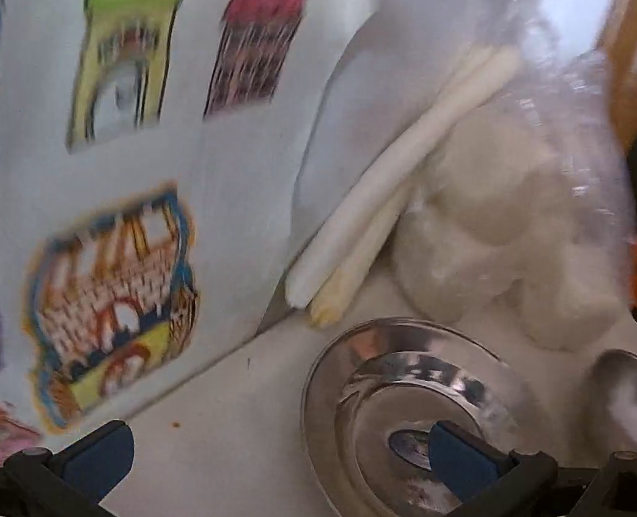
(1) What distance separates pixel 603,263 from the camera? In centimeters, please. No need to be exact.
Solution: 28 cm
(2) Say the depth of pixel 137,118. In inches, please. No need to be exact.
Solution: 5 in
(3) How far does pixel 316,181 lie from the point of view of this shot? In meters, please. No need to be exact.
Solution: 0.24 m
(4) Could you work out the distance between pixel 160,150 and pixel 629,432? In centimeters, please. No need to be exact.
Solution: 34 cm
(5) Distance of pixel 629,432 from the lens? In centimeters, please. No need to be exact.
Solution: 26 cm
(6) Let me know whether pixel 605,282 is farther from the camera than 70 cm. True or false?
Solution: False
